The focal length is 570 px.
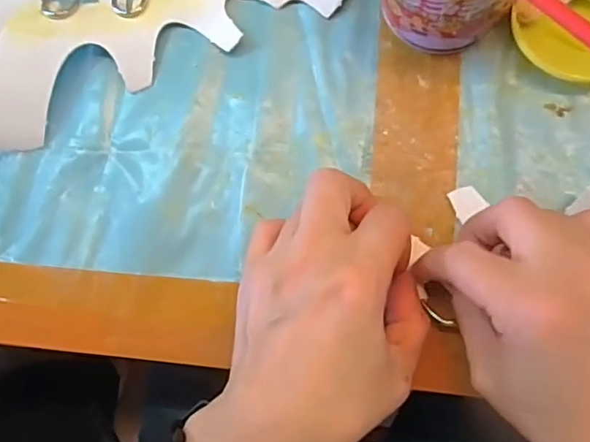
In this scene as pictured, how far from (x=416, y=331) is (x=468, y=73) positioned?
0.439 feet

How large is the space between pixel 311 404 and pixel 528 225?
111 mm

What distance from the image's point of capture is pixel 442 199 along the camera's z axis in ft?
0.942

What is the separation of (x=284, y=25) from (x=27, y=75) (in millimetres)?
141

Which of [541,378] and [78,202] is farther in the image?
[78,202]

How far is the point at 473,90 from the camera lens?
0.291m

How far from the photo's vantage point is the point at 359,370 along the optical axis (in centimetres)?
22.9

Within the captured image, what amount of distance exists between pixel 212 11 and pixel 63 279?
16.9cm

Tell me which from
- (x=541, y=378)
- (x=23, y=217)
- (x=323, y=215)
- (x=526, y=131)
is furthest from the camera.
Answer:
(x=23, y=217)

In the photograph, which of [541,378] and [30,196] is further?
[30,196]

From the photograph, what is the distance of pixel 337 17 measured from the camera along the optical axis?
0.997 ft

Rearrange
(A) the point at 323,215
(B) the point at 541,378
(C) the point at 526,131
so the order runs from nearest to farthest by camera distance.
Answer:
1. (B) the point at 541,378
2. (A) the point at 323,215
3. (C) the point at 526,131

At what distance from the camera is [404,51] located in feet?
0.977

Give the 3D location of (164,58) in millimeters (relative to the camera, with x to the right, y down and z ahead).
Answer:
(-73, -91, 313)

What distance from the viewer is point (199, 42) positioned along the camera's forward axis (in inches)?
12.22

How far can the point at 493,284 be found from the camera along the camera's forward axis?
21.7 centimetres

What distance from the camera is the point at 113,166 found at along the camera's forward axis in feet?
1.026

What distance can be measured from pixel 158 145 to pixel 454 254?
0.550 ft

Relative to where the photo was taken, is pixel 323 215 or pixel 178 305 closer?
pixel 323 215

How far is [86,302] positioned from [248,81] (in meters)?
0.149

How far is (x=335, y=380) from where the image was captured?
0.743ft

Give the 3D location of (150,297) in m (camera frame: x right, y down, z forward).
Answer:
(-0.078, 0.041, 0.303)

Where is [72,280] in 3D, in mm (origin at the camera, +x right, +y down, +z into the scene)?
(-123, 32, 309)
